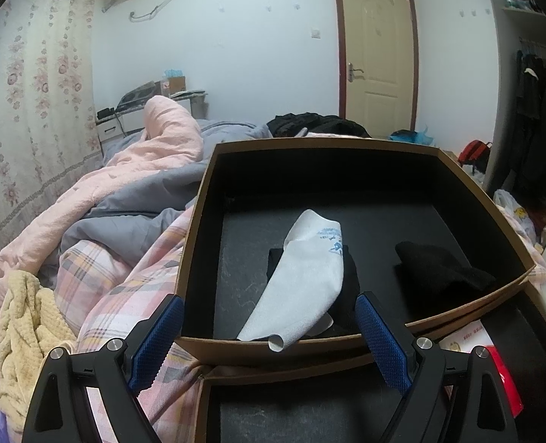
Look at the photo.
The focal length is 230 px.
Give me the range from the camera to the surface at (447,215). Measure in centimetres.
26.3 cm

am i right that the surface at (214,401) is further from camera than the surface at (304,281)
nope

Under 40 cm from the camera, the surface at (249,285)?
yep

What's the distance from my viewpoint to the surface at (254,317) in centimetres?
14.4 cm

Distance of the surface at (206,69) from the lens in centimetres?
166.6 cm

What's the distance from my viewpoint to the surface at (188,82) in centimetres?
170.3 cm

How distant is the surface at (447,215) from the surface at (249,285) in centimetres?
28.3 cm

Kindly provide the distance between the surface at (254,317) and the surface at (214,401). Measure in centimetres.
6.7 cm

